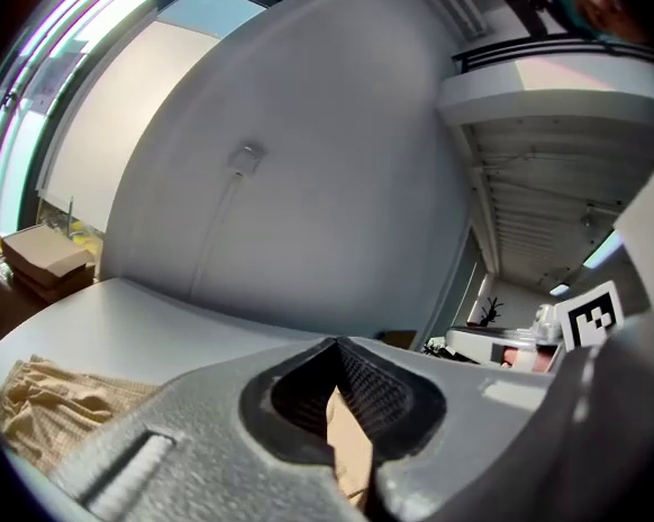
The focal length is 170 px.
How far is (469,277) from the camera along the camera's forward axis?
2.630m

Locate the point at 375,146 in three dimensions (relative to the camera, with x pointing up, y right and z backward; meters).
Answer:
(0.565, 0.236, -0.716)

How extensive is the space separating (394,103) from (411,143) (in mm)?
254

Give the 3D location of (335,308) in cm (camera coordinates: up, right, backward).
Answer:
(-23.5, 4.1, -82.5)

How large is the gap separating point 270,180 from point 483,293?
5639 mm

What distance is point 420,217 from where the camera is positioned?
1.025m

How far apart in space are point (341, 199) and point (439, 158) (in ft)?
3.231

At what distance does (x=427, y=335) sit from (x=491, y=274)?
4.147 m

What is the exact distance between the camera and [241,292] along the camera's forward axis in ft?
1.926

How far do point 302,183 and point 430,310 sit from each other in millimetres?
1642

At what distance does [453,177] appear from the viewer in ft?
3.844

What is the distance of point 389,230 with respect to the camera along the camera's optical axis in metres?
0.893

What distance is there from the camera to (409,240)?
101.3 centimetres

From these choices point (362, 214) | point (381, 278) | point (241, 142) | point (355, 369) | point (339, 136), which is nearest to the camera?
point (355, 369)

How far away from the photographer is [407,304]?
1.194 metres

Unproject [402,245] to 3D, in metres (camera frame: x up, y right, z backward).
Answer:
(0.096, 0.467, -0.985)

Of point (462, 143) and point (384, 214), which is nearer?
point (384, 214)

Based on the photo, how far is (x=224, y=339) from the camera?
409 mm

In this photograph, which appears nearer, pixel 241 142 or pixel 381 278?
pixel 241 142

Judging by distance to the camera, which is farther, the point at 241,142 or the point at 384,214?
the point at 384,214

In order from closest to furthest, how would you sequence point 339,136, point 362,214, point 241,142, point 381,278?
point 241,142 < point 339,136 < point 362,214 < point 381,278

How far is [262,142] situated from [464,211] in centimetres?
194.2

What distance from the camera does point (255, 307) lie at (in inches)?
24.54
